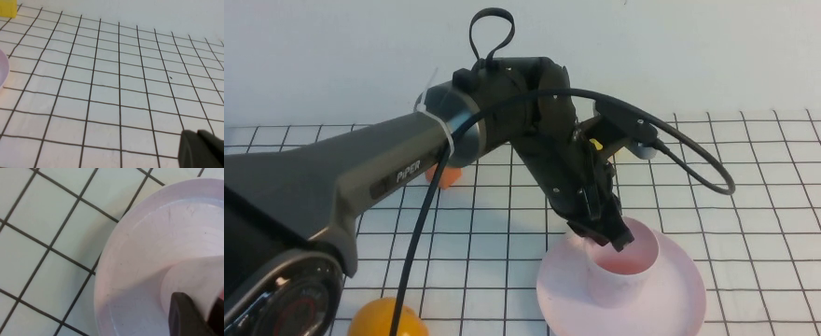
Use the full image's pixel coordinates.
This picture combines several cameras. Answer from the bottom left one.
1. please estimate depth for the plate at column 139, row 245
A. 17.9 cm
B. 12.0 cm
A. 17.9 cm
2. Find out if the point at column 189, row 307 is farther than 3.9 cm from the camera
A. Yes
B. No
A. Yes
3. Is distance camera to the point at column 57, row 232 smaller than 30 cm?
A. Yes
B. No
A. Yes
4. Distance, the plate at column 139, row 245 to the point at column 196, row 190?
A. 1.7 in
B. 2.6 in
B. 2.6 in
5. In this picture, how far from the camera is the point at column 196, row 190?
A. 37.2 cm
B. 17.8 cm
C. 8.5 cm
B. 17.8 cm
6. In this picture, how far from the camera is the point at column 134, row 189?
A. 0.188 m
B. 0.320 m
A. 0.188 m
